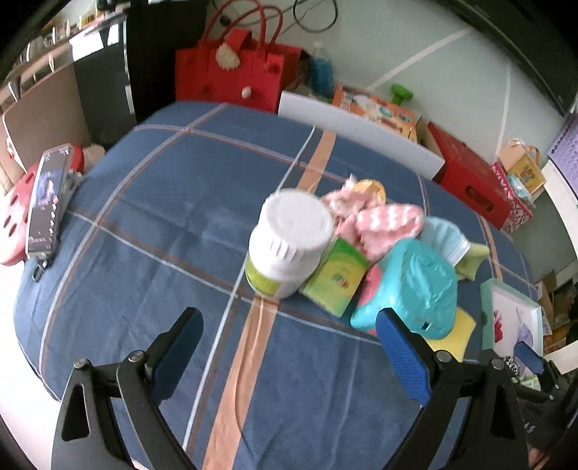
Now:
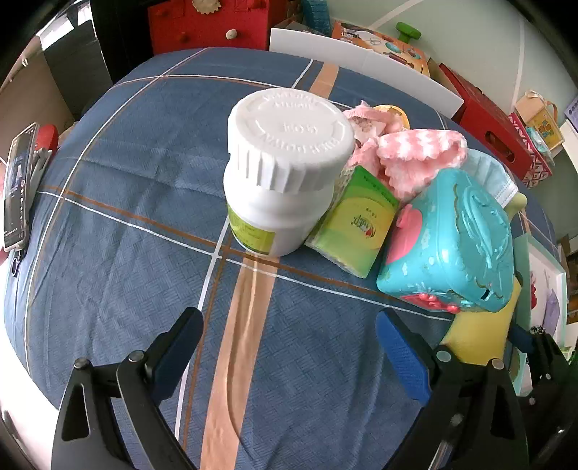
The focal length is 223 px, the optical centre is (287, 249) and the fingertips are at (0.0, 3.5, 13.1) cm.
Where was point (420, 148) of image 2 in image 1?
[387, 223]
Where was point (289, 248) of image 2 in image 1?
[287, 293]
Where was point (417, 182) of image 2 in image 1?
[383, 248]
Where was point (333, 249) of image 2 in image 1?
[318, 296]
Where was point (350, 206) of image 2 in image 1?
[331, 266]
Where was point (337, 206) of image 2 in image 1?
[323, 265]
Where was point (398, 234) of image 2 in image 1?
[366, 286]
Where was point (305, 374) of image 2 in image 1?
[294, 385]
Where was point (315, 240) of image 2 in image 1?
[306, 289]
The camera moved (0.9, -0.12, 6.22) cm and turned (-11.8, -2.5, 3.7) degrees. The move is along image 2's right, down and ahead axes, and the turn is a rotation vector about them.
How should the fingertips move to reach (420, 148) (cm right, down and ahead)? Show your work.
Match in image 1: (387, 223)
Lens distortion: too large to triangulate
Depth by eye ~ 12.5 cm
Right of the camera ~ 9.4 cm
Down from the camera ~ -7.1 cm
From the fingertips = (right, down, depth) - fingertips = (9.4, -7.1, 12.5) - (0.0, 3.5, 13.1) = (9.4, -10.6, -0.6) cm
Would closing now pinch that exact spot? no
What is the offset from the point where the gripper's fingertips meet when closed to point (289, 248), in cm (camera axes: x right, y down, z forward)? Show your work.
Match in image 1: (287, 293)
Lens distortion: small
Without the rotation = (287, 293) rotated by (11.8, 2.5, -3.7) degrees = (298, 246)
Shift in x = 298 - 289 = 9 px, too small to triangulate
Depth by eye ~ 14.2 cm
Right of the camera = (x - centre x) * depth / focal length = (289 - 287) * 14.2 / 223 = 0.1 cm
Down from the camera = (y - centre y) * depth / focal length = (248 - 249) * 14.2 / 223 = -0.1 cm
From the fingertips = (right, down, depth) - fingertips = (0.1, -0.1, 14.2) - (0.0, 3.5, 13.1) = (0.1, -3.6, 1.1) cm
Would closing now pinch that exact spot? no
